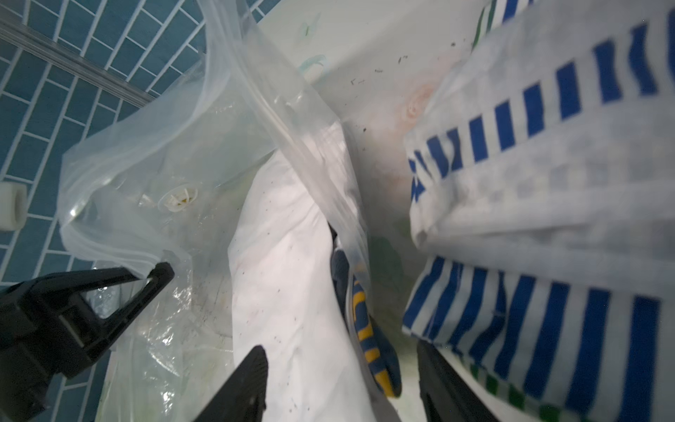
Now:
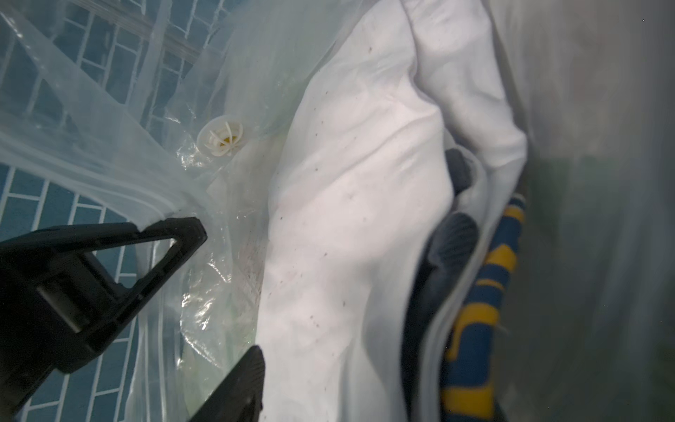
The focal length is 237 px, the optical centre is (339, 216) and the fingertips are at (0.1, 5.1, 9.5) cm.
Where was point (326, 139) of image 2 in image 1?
[274, 212]
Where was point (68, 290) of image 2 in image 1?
[76, 318]
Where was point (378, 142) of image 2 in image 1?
[306, 212]
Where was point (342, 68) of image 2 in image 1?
[282, 167]
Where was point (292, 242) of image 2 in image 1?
[253, 289]
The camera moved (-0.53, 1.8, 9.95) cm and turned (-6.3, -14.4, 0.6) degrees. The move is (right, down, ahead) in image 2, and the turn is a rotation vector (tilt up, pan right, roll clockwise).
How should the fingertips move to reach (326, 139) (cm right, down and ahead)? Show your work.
Match in image 1: (274, 212)
Lens distortion: small, but non-square pixels can throw off triangulation
Depth ~ 15.9 cm
Right of the camera ~ -0.8 cm
Down from the camera ~ -4.8 cm
Offset = (right, down, depth) - fingertips = (-0.8, -4.8, 15.9) - (0.1, 5.1, 9.5) = (-0.9, -9.9, 6.4) cm
Between the fingers? no
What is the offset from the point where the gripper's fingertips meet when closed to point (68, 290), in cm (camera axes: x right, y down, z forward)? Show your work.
Match in image 1: (76, 318)
Lens distortion: small
Without the rotation = (76, 318) rotated by (6.3, 14.4, -0.6) degrees = (188, 274)
Parallax in x = 188 - 68 = 120 px
Pixels from centre = 188 - 339 = -151 px
Depth = (focal length * move right - pixels from centre * move ahead) / parallax = (237 * (-0.53) - (-151) * 9.95) / 120 = (-125.61 - (-1502.45)) / 120 = 1376.84 / 120 = 11.5 cm
Right of the camera ~ -13.2 cm
Down from the camera ~ 3.3 cm
Offset = (right, down, depth) - fingertips = (-13.2, 3.3, 11.5) - (0.1, 5.1, 9.5) = (-13.3, -1.8, 2.0) cm
Between the fingers? no
